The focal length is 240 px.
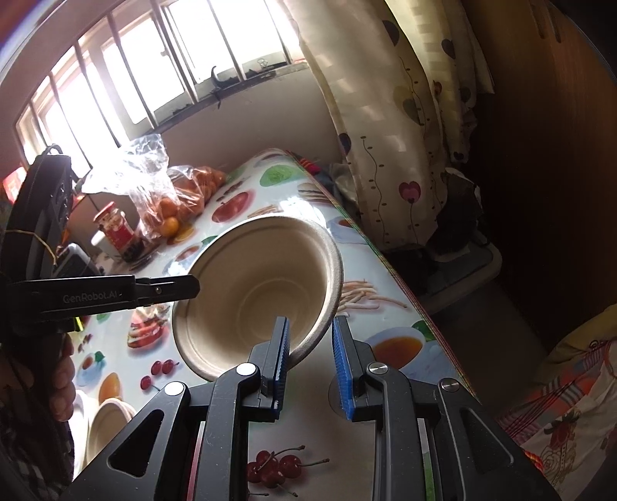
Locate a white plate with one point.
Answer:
(79, 409)

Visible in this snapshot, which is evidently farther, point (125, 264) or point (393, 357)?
point (125, 264)

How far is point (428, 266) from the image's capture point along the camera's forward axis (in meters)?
0.56

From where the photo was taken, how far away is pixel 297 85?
1.695 feet

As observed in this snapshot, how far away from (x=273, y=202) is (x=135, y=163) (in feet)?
1.22

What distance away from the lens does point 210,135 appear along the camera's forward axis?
54.4cm

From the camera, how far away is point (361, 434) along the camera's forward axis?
122mm

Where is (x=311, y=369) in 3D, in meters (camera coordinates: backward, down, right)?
(-0.168, 0.083, 0.002)

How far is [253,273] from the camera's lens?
19.9cm

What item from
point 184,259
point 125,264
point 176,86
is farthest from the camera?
point 176,86

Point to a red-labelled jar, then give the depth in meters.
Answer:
(116, 231), 0.379 meters

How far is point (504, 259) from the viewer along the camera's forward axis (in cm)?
57.7

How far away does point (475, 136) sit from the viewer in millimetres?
545

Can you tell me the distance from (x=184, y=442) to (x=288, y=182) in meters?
0.38

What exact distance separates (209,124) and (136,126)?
287mm

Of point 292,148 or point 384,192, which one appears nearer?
point 384,192

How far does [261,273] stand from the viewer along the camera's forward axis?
7.83 inches

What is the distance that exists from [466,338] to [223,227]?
30.34 inches

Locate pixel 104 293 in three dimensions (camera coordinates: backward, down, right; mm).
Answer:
(-81, 15, -97)
